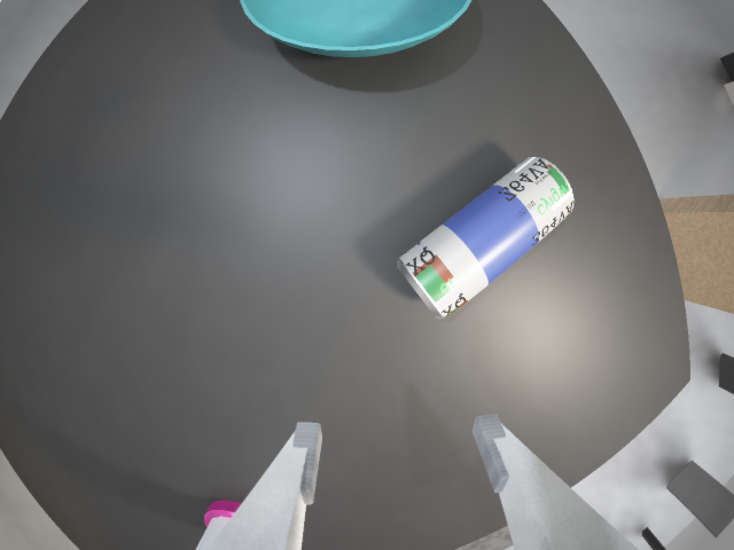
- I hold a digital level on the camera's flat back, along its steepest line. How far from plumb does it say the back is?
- Approximately 83 deg.
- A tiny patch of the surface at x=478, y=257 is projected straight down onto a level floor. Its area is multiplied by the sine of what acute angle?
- Approximately 89 deg.
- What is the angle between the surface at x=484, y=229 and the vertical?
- Approximately 67 deg.
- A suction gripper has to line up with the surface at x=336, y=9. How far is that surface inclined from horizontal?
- Approximately 0 deg.
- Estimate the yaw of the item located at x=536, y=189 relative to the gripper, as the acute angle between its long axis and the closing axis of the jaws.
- Approximately 37 deg.
